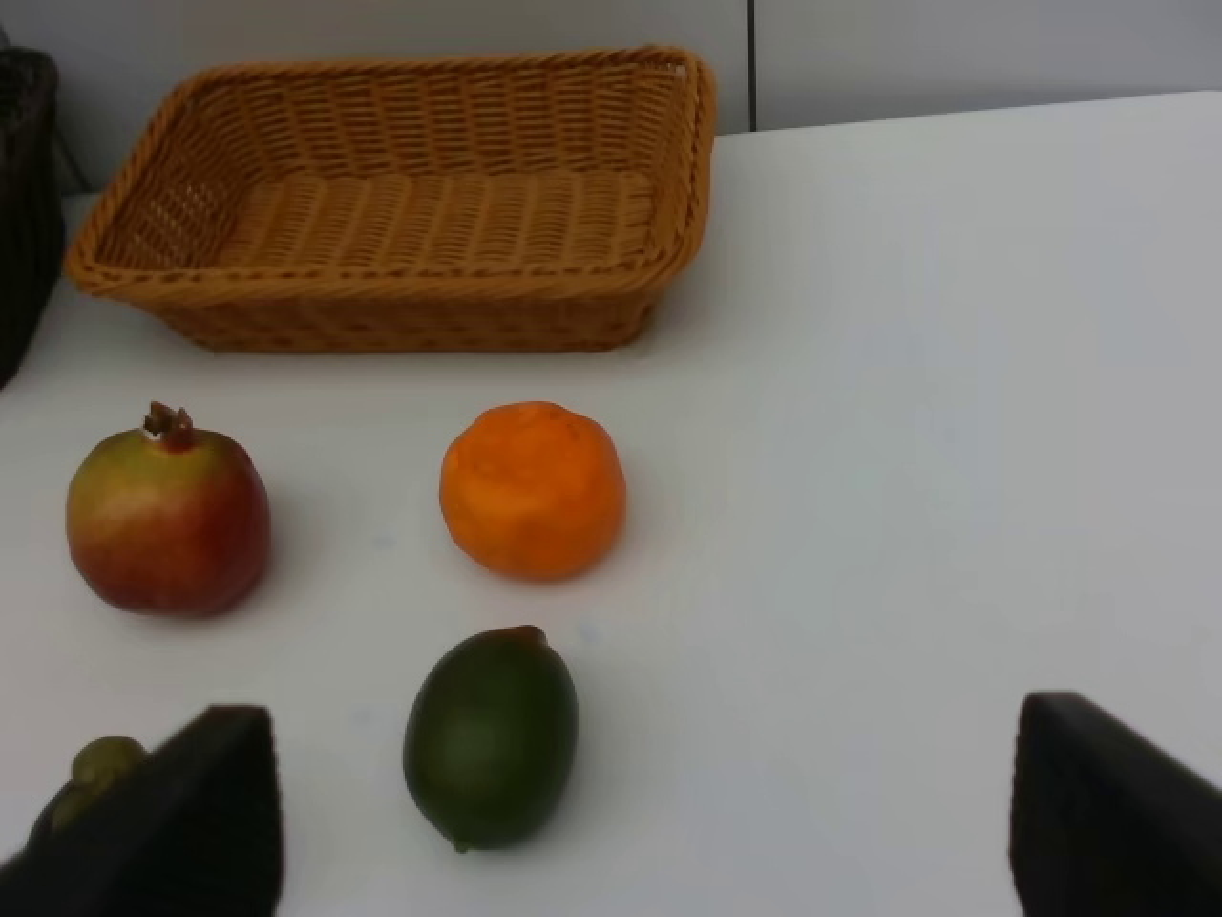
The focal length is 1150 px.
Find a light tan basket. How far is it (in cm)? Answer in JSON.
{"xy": [384, 316], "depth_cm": 53.2}
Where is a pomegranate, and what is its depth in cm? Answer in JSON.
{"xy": [168, 520], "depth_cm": 42.4}
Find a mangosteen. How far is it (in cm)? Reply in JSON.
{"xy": [84, 774], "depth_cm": 36.3}
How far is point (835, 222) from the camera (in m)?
0.60
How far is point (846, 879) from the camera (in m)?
0.37
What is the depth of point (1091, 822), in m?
0.10
